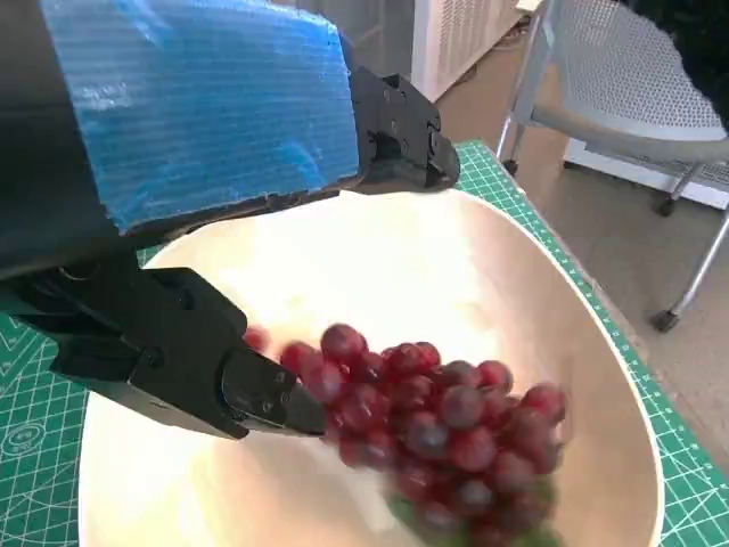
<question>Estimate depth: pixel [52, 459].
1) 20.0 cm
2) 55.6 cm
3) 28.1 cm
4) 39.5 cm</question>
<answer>3)</answer>
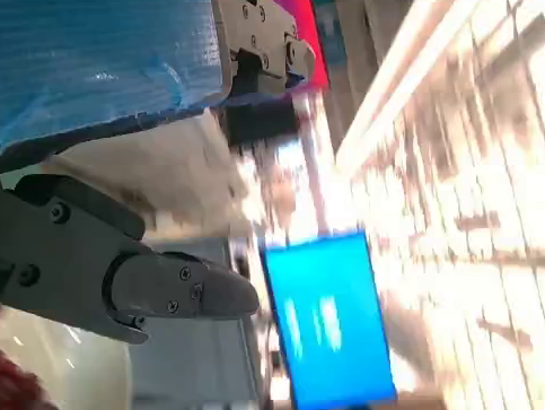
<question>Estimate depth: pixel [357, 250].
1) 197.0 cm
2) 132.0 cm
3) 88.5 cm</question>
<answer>2)</answer>
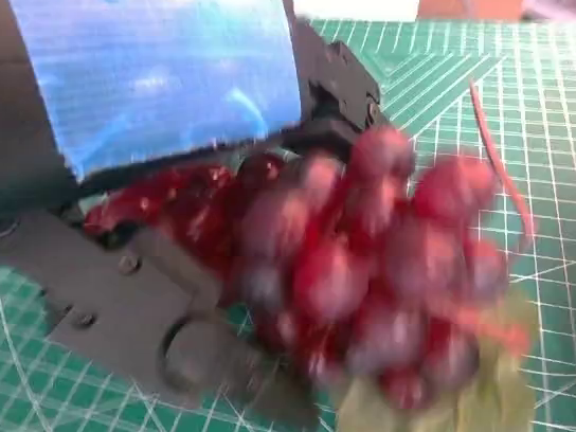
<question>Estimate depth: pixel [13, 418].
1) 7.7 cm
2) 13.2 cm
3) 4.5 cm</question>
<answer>2)</answer>
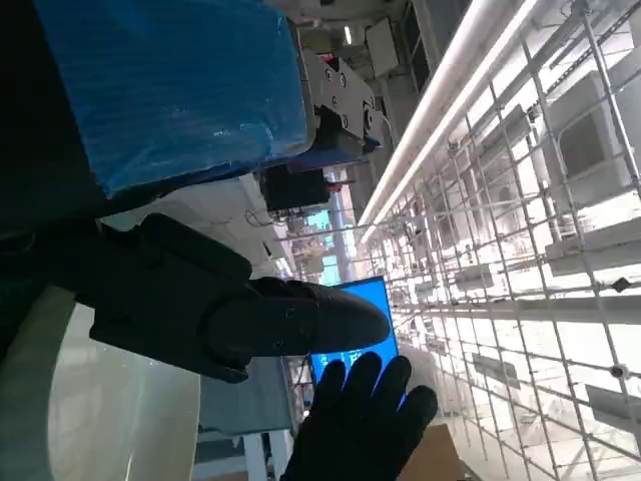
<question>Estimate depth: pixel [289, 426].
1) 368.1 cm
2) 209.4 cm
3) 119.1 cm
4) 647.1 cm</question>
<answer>3)</answer>
